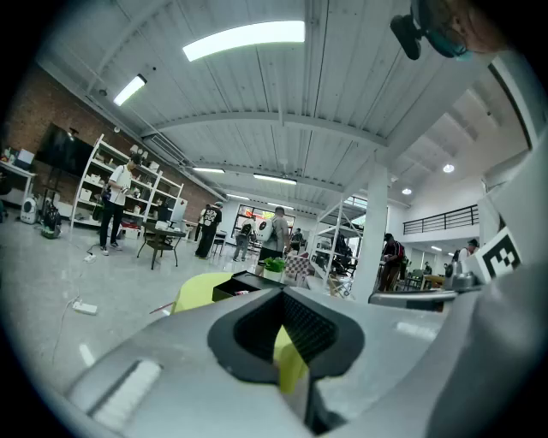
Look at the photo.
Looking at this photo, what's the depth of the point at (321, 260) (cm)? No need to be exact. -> 259 cm
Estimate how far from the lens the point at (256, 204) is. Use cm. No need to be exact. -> 456 cm
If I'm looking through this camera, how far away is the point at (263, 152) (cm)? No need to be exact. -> 272 cm
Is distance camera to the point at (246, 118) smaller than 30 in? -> no
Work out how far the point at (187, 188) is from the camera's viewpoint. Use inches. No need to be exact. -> 161 in
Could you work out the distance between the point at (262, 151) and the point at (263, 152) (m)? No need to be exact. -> 0.03 m
